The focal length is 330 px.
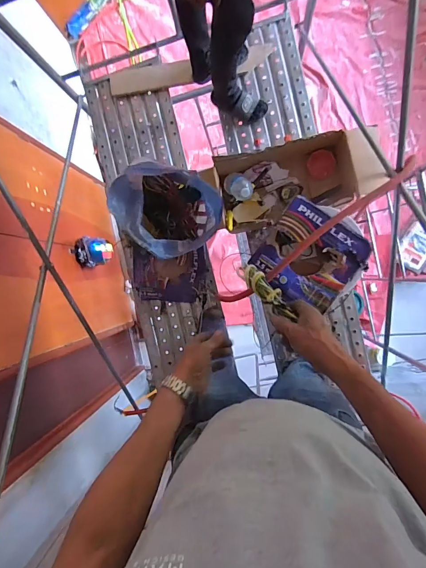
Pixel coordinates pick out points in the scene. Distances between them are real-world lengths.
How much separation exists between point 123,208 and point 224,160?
56.0cm

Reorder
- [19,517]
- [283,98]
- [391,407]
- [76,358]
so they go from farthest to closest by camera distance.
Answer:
[76,358] > [19,517] > [283,98] > [391,407]

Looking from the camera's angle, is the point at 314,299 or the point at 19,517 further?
the point at 19,517

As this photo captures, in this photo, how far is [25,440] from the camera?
2088 millimetres

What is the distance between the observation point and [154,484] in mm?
454

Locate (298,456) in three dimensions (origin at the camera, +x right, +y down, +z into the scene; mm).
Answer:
(86, 172, 326)

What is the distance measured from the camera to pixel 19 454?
6.387 feet

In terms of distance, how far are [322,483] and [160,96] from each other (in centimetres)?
164.6

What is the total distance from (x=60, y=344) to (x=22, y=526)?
43.66 inches

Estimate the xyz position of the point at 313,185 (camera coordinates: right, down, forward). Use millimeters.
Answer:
(428, -422, 1403)

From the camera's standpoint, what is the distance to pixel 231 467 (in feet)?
1.05

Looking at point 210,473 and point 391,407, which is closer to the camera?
point 210,473

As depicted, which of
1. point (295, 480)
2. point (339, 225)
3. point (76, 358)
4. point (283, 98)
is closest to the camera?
point (295, 480)

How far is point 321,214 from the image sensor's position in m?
0.95

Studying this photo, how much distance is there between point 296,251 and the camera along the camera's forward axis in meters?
0.95

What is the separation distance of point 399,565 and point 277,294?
45.5cm

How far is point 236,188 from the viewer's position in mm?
1257

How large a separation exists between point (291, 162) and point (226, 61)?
44.0cm

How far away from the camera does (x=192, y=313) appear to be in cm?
150.3

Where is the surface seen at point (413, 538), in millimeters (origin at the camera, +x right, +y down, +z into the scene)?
(188, 239, 307)

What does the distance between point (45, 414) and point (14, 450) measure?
0.896 ft

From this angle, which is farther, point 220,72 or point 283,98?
point 283,98

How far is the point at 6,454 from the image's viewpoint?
0.79 meters
